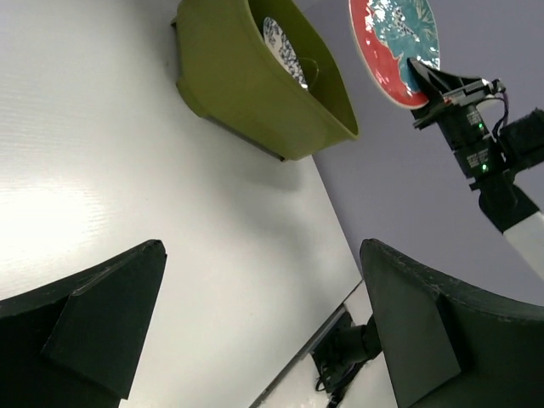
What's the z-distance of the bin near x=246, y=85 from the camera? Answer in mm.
roughly 489 millimetres
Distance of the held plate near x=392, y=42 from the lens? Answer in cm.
roughly 46.2 centimetres
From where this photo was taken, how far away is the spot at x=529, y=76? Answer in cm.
roughly 66.8 centimetres
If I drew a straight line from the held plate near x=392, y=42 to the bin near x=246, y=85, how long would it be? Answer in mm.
roughly 214 millimetres
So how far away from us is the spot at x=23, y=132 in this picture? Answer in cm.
roughly 30.4 centimetres
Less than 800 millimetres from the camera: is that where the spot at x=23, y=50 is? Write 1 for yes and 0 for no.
1
